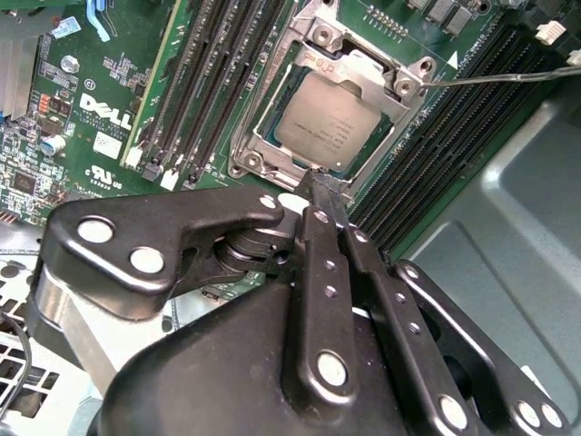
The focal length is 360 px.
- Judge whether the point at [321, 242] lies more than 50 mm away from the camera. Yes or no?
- Yes.
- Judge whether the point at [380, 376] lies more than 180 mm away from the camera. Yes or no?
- No.
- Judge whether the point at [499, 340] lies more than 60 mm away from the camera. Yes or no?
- Yes.
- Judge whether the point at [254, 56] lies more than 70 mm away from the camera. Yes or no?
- Yes.
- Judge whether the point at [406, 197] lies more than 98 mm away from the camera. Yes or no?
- Yes.
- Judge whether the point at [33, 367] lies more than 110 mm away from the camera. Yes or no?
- Yes.
